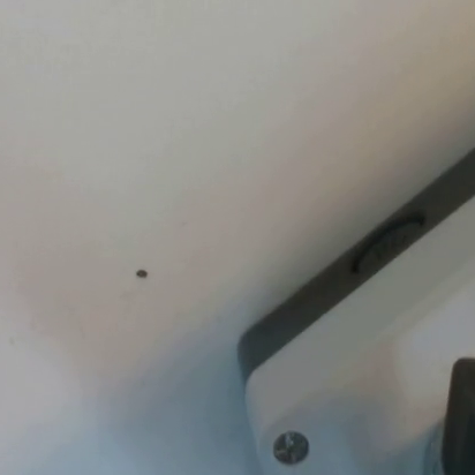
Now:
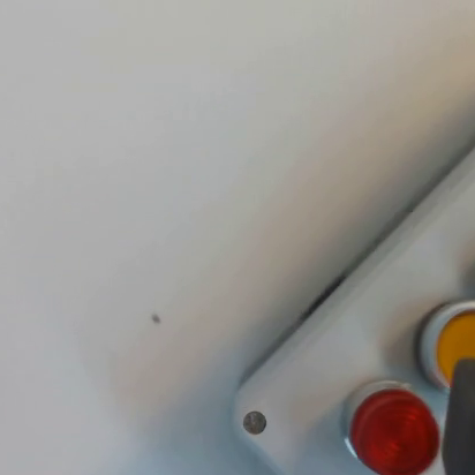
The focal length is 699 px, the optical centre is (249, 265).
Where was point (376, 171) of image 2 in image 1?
[446, 76]
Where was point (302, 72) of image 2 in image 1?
out of view
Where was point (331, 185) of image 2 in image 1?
[381, 92]
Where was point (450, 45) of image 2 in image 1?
out of view
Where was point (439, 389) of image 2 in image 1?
out of view
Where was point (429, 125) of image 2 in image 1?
out of view
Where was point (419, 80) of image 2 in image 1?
out of view
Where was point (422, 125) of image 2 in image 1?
out of view
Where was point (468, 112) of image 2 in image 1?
out of view
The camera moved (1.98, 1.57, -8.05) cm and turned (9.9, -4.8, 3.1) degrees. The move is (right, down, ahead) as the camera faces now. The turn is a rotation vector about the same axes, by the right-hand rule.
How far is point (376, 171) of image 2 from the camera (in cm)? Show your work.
Match in image 1: (446, 76)
Lens distortion: small
Without the rotation = (446, 76) rotated by (-9.9, 4.8, -3.1) degrees = (496, 186)
Parallax in x = 496 − 376 = 120 px
Pixels from centre = 496 − 249 = 247 px
Depth = (focal length × move right − pixels from centre × move ahead) ÷ parallax = (699 × 1.98 − 247 × (-8.05)) ÷ 120 = (1384.02 − (-1988.35)) ÷ 120 = 3372.37 ÷ 120 = 28.1 cm
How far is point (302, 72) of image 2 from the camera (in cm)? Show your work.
Match in image 1: out of view, so can't triangulate
Depth ≈ 27.9 cm
